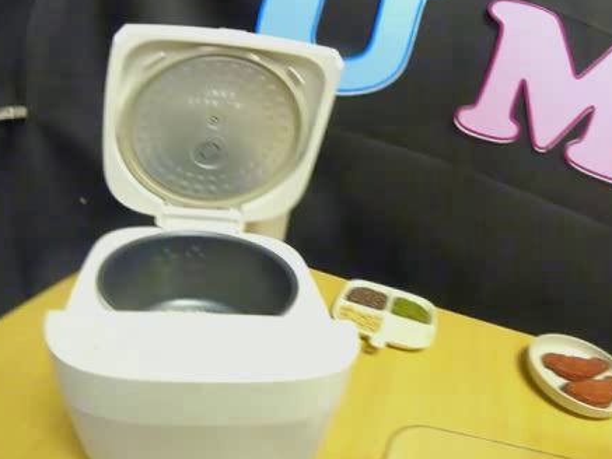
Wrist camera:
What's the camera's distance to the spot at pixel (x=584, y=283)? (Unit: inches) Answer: 29.2in
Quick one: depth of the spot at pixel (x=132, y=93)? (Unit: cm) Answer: 42.9cm
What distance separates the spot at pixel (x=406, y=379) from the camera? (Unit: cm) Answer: 55.3cm
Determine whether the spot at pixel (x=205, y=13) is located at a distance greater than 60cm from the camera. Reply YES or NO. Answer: YES
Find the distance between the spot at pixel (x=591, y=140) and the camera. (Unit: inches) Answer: 26.0in
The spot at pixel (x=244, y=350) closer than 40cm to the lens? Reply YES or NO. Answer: YES
